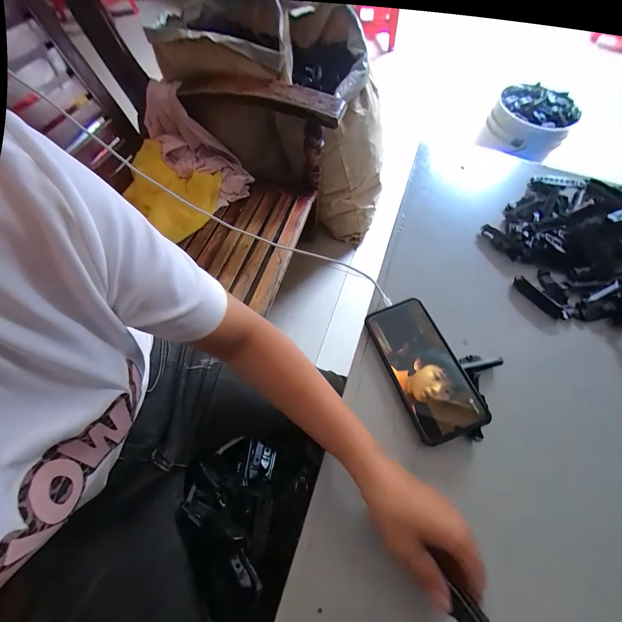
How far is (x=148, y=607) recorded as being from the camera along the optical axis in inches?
15.72

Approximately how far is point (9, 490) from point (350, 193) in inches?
40.50

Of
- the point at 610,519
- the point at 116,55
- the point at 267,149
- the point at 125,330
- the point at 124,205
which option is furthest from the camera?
the point at 267,149

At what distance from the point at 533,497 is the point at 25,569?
0.645 metres

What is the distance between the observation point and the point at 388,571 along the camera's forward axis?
0.894 ft

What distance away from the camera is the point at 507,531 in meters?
0.350

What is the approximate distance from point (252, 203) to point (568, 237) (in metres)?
0.826

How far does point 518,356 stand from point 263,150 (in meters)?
1.027

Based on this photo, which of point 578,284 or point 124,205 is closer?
point 124,205

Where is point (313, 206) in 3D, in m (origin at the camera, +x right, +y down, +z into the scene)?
(0.009, -0.326, 0.896)

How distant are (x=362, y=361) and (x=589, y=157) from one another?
1583mm

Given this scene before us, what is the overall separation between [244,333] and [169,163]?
77.5 cm

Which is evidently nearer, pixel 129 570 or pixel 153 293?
pixel 153 293

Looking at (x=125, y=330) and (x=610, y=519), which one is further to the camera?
(x=610, y=519)

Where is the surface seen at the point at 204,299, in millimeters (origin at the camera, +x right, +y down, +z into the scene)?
(-95, -11, 256)

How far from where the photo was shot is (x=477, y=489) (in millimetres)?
370

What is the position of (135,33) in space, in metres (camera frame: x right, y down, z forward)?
(-0.460, -0.729, 0.753)

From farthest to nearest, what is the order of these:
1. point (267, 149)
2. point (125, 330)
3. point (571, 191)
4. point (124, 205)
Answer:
1. point (267, 149)
2. point (571, 191)
3. point (125, 330)
4. point (124, 205)

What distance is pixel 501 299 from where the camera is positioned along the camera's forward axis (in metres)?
0.427

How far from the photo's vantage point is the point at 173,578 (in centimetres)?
40.6

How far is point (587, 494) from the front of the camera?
1.107 ft

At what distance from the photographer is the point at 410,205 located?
1.587ft

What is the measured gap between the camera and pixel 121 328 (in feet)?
0.723
